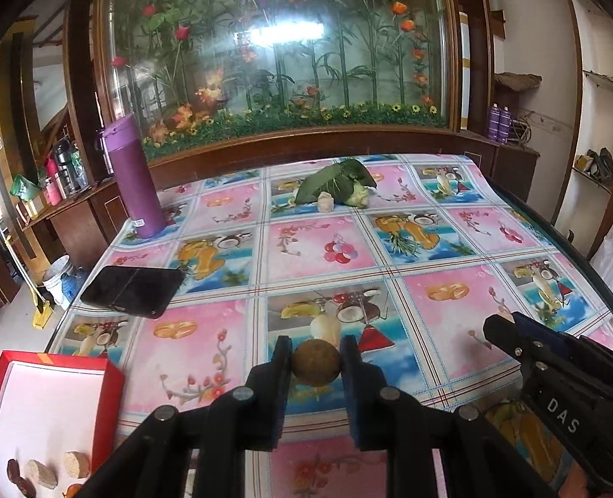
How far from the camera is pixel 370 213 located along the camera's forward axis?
0.395 meters

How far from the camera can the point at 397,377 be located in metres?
0.178

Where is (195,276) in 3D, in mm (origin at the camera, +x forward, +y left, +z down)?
(307, 140, 32)

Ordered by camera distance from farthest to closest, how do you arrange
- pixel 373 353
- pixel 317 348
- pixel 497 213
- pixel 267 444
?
pixel 497 213 > pixel 373 353 > pixel 317 348 > pixel 267 444

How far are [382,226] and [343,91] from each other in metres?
1.079

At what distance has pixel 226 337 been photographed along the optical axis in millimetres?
227

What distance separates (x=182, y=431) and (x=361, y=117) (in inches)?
53.57

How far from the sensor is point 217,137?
45.52 inches

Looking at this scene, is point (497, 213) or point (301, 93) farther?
point (301, 93)

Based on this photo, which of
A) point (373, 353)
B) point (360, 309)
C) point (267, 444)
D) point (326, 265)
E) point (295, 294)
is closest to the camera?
point (267, 444)

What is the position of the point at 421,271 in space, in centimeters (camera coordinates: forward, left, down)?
(27.5, -13.0, 2.4)

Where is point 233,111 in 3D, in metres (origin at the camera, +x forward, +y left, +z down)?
(1.134, 0.361, -0.687)

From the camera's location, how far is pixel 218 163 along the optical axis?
1160 millimetres

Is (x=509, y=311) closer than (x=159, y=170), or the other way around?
(x=509, y=311)

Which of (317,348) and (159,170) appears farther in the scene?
(159,170)

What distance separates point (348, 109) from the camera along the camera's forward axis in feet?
3.804

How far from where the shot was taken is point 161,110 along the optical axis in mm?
1050

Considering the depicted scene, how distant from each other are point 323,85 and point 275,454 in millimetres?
1357

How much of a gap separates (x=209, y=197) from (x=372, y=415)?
0.501 meters

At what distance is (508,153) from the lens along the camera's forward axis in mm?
1048

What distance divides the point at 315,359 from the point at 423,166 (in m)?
0.508

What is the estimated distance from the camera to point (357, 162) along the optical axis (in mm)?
394

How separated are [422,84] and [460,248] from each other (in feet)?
4.128
